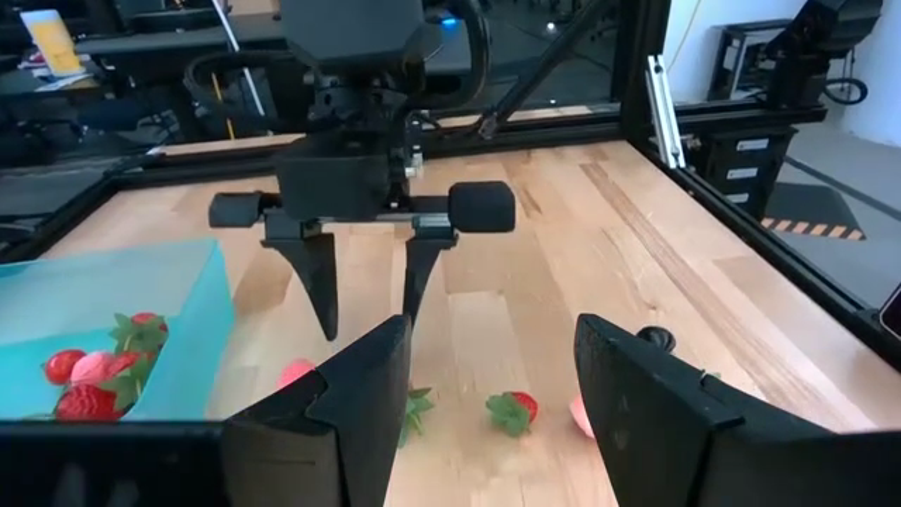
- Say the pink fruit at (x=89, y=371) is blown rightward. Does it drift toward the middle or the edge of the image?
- the middle
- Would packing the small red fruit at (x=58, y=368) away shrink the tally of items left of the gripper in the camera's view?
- yes
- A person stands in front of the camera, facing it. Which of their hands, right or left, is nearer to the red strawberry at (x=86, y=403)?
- right
